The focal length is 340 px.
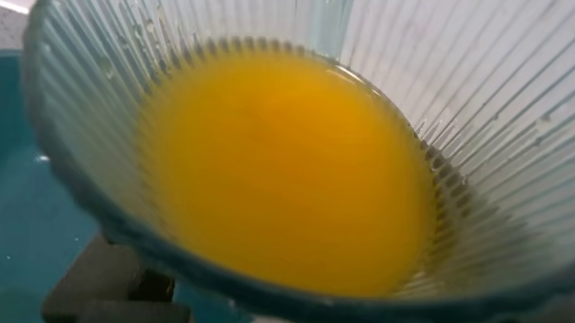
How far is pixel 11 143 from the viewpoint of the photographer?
0.756 feet

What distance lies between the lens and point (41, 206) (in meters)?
0.234

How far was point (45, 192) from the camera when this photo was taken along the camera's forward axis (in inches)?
9.40

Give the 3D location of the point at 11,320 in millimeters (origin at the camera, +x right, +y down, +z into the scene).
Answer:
(-174, 101, 201)

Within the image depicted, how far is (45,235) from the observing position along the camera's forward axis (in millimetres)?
227

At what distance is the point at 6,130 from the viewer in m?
0.223

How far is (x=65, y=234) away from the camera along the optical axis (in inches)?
9.16

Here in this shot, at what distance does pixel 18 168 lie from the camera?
9.25 inches

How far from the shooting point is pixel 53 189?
242 mm

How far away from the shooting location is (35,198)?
0.234 meters
